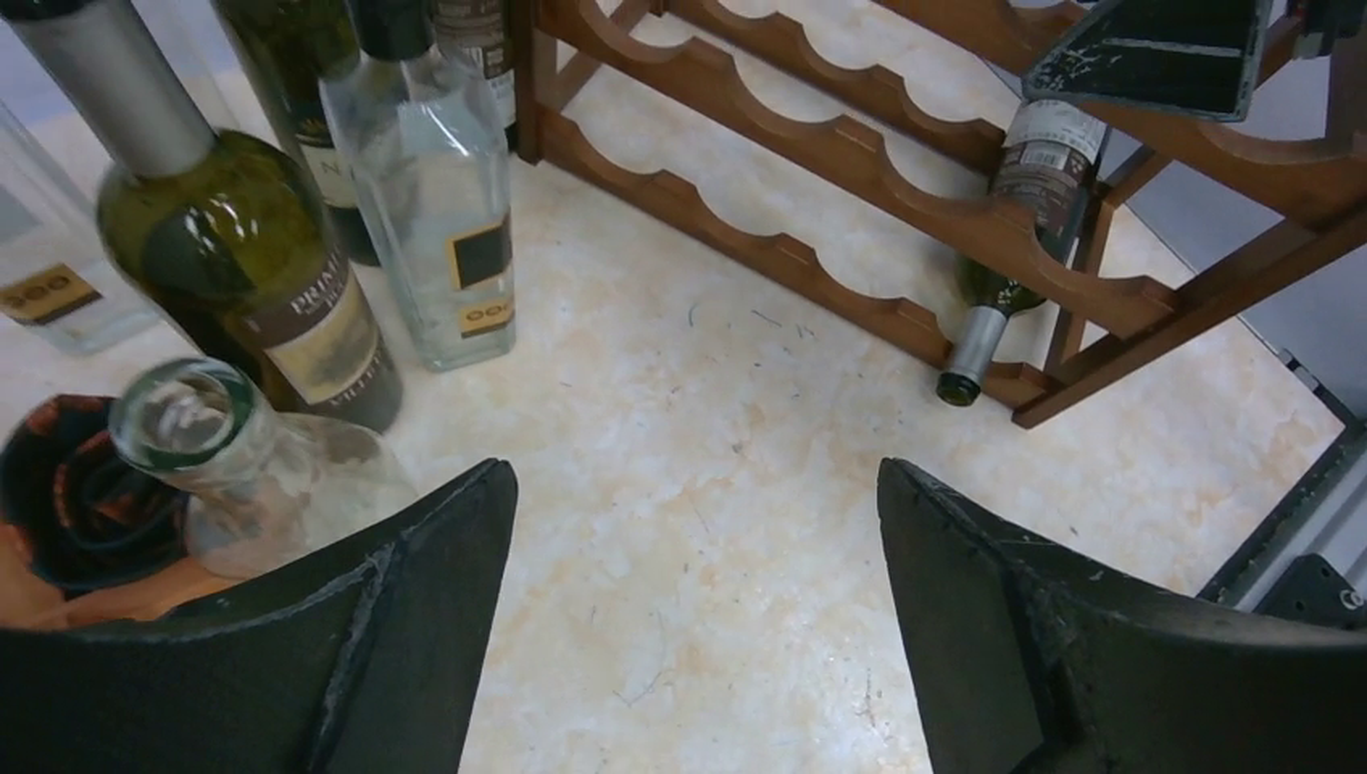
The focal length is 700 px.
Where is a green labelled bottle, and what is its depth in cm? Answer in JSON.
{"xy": [211, 221], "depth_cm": 23.4}
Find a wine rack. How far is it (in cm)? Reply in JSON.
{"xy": [1303, 178], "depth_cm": 29.3}
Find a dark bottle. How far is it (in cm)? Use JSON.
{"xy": [292, 36], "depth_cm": 30.4}
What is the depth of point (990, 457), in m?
0.495
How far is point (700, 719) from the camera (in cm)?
39.1
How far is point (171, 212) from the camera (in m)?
0.228
